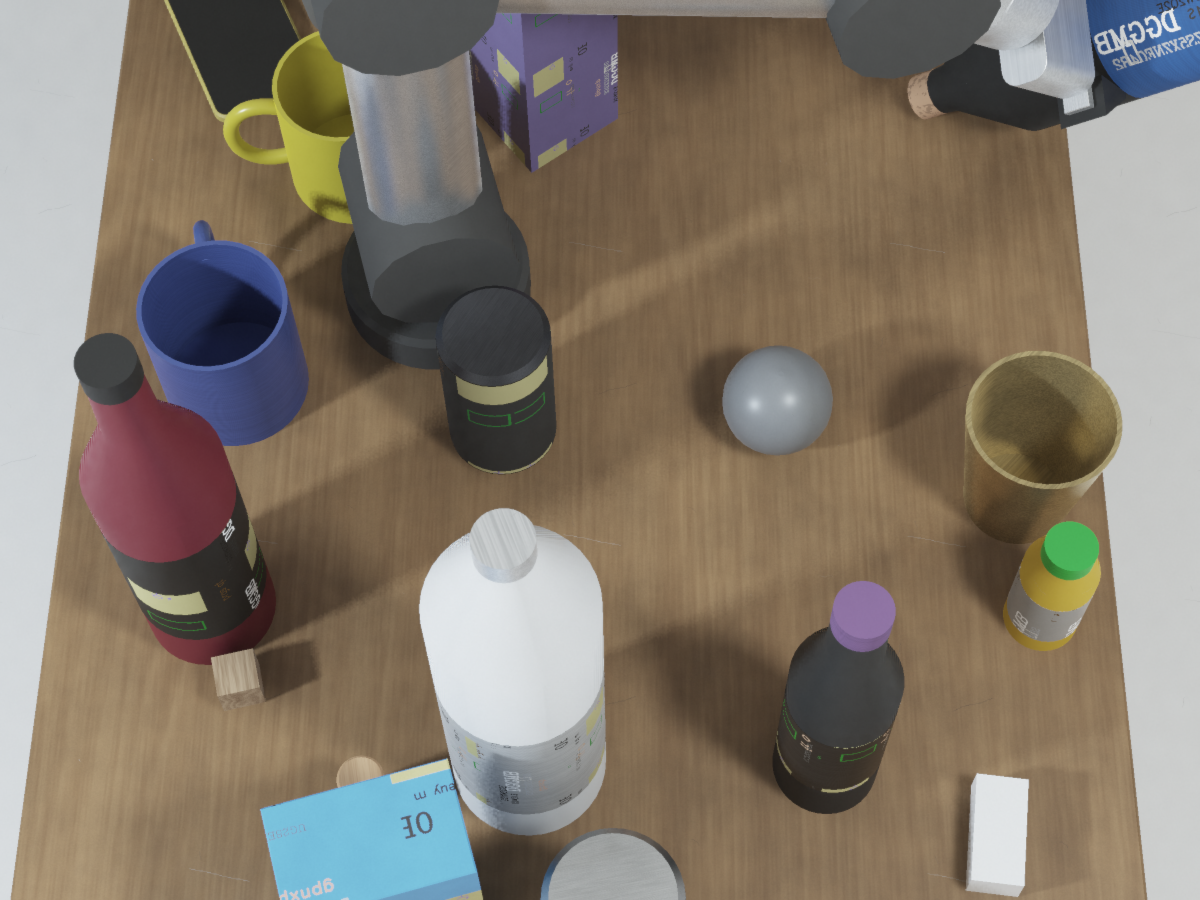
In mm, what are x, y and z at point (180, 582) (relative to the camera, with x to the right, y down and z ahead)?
(-226, 71, 1173)

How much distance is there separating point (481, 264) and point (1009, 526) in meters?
0.35

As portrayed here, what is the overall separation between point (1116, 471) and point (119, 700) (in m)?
1.10

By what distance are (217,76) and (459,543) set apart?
1.792ft

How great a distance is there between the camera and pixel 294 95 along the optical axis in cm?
139.8

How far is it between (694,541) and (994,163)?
33.9 cm

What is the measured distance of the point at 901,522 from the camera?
4.329ft

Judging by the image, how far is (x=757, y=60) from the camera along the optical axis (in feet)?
4.84

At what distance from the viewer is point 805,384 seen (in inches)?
50.83

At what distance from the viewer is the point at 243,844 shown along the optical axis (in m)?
1.23

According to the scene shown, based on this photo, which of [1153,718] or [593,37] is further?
[1153,718]

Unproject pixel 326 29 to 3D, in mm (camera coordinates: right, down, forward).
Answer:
(-133, -205, 1061)

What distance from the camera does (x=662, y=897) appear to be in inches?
43.54

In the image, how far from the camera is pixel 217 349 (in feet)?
4.50

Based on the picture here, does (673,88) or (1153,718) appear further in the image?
(1153,718)

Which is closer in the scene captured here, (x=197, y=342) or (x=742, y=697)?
(x=742, y=697)

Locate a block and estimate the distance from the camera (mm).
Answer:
[238, 679], 1252 mm

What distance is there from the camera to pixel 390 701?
127.1 cm
